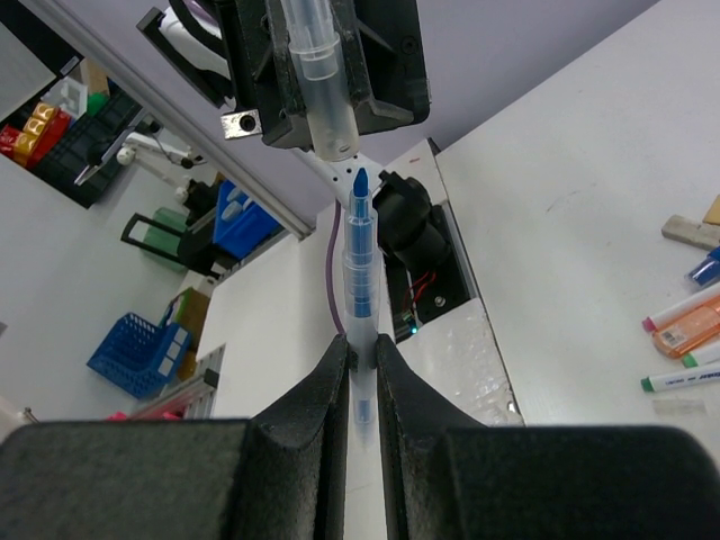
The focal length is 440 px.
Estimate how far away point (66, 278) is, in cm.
235.4
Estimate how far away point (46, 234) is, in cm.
239.0
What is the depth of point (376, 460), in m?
0.486
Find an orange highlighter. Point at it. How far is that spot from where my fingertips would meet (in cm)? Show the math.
Where the fingertips would meet: at (364, 330), depth ≈ 14.9 cm
Orange highlighter: at (689, 331), depth ≈ 35.5 cm
Ahead = object depth − fingertip depth = 35.5 − 14.9 = 20.6 cm
Right of the fingertips ≈ 26.1 cm
Down from the fingertips ≈ 2.6 cm
Distance = √(ahead² + right² + down²) = √(20.6² + 26.1² + 2.6²) = 33.4 cm
